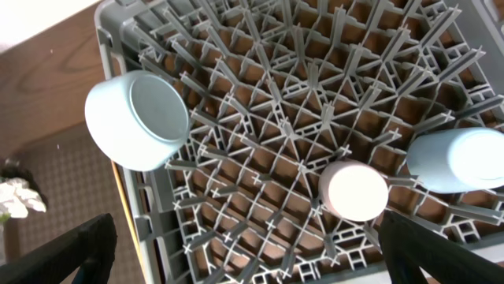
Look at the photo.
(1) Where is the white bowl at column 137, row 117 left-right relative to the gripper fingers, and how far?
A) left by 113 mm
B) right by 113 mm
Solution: A)
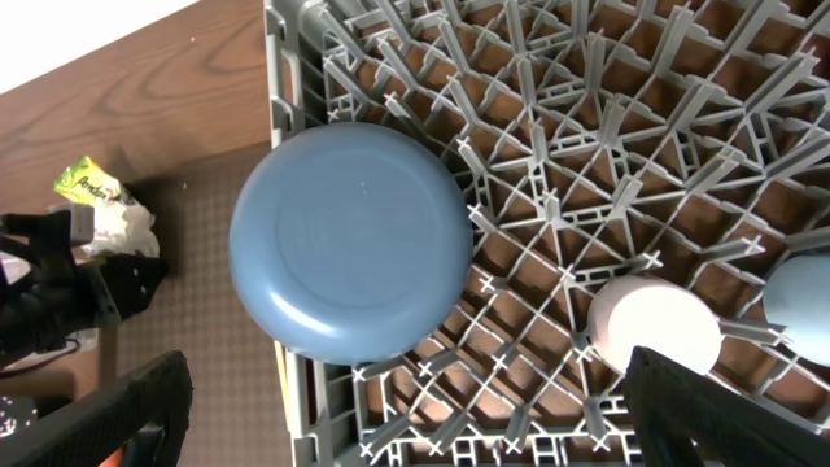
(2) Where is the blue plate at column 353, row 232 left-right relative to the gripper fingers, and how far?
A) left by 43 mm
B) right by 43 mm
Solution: A)
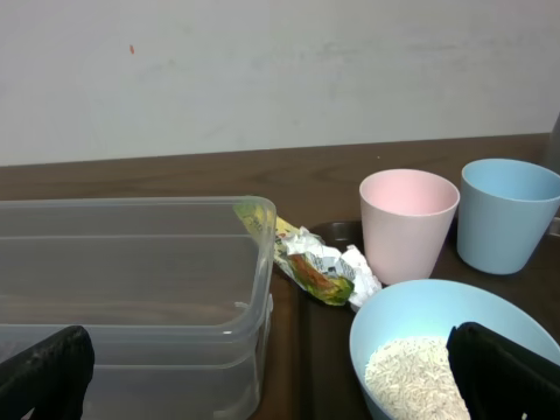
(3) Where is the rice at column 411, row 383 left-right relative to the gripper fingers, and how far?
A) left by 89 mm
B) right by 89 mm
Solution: B)
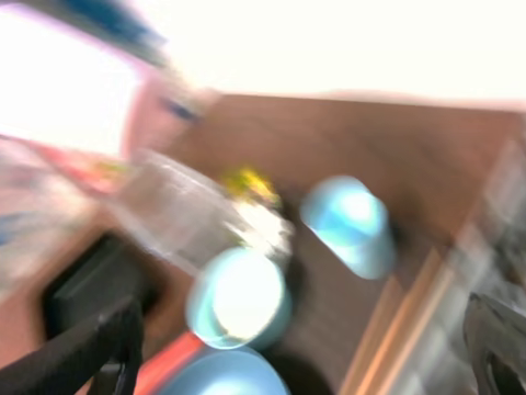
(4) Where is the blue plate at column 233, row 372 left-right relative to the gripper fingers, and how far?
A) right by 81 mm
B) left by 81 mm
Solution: B)
